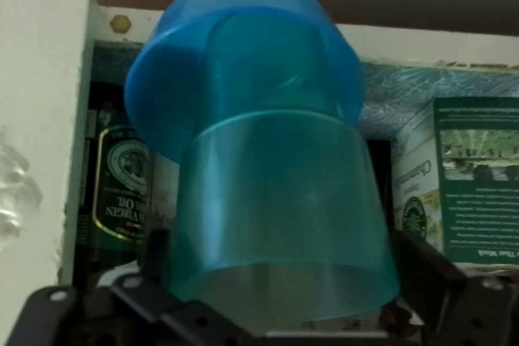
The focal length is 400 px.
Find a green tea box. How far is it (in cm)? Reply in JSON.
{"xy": [485, 182], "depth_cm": 25.9}
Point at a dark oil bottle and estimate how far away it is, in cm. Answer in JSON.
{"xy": [121, 182], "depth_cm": 26.3}
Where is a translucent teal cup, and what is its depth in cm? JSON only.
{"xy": [281, 209], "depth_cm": 12.5}
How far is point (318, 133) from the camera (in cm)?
13.3
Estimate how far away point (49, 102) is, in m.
0.196
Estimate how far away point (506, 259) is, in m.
0.248
